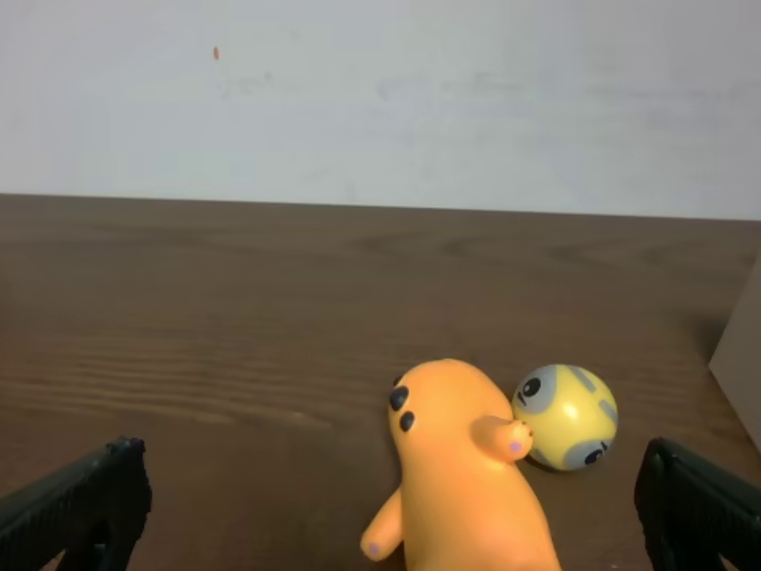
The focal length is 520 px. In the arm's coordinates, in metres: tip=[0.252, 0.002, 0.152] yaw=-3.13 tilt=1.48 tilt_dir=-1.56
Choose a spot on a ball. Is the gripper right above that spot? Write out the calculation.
Ball: pixel (563, 398)
Spot straight below the gripper: below the picture
Gap right in the picture ≈ 0.099 m
Gap up in the picture ≈ 0.138 m
Picture right, in the arm's axes = (cos(yaw), sin(yaw)) = (cos(-3.13), sin(-3.13)) = (-1.000, -0.012)
Picture up, in the arm's axes = (-sin(yaw), cos(yaw)) = (0.012, -1.000)
Move = gap right × picture right + gap up × picture up = 0.099 × (-1.000, -0.012) + 0.138 × (0.012, -1.000) = (-0.097, -0.139) m
Goal = tip + move = (0.252, 0.002) + (-0.097, -0.139) = (0.155, -0.137) m
Distance to move = √((-0.097)² + (-0.139)²) = 0.169 m
Lined up (within 0.02 m)? 0.169 ≥ 0.02, so no
